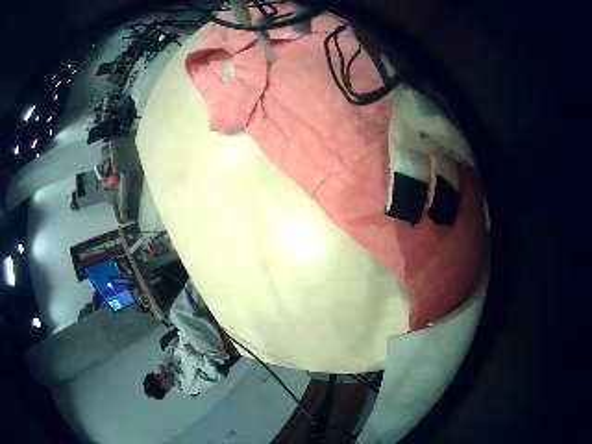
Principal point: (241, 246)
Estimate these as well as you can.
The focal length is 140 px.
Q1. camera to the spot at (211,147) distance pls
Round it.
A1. 6 inches

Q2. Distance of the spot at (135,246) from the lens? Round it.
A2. 32 inches

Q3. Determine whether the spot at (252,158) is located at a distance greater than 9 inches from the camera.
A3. no

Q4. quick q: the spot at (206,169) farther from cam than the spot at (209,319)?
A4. no

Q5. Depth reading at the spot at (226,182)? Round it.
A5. 6 inches

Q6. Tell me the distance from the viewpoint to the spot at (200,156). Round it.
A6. 7 inches

